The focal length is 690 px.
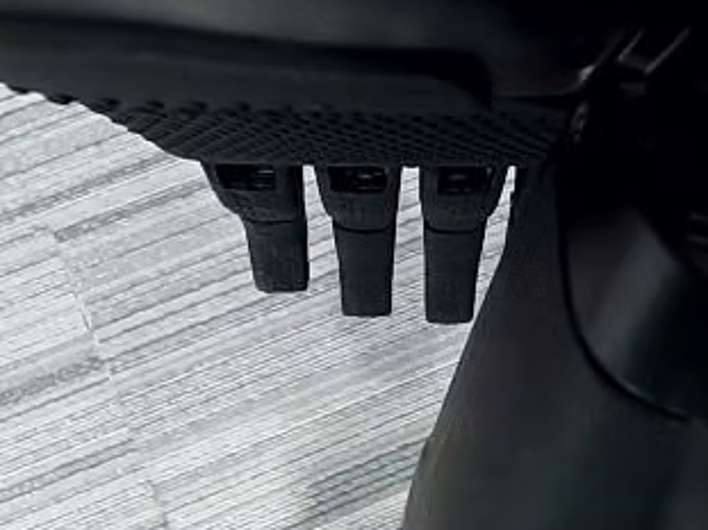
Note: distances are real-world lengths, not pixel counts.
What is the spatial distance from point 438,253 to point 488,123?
0.094m

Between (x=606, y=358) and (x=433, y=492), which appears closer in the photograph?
(x=606, y=358)

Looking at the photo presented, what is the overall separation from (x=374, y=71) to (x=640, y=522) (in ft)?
0.169

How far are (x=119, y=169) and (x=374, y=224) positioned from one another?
1.479 ft

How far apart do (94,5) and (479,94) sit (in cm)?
3.4

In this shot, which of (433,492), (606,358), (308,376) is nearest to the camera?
(606,358)

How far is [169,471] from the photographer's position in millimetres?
551

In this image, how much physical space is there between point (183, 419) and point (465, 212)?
46.3cm

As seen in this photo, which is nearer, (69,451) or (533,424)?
(533,424)

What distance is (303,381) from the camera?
544 mm

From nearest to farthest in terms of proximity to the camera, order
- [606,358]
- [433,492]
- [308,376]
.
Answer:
1. [606,358]
2. [433,492]
3. [308,376]

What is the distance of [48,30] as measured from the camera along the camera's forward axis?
63mm

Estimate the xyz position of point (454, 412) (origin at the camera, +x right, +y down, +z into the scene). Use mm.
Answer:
(13, 19, 86)

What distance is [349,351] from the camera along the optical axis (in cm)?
54.2

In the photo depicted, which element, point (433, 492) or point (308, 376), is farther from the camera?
point (308, 376)

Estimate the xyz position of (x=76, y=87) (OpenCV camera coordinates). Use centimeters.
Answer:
(-2.7, -1.7, 7.2)

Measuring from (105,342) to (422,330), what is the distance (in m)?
0.246

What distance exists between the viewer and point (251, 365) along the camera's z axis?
0.550 meters

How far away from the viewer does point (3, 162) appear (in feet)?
1.911

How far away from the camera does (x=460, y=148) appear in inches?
3.27

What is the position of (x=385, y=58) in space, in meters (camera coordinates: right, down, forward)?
(0.003, -0.018, 0.062)

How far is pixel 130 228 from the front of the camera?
56.9 cm

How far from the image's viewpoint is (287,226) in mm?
152
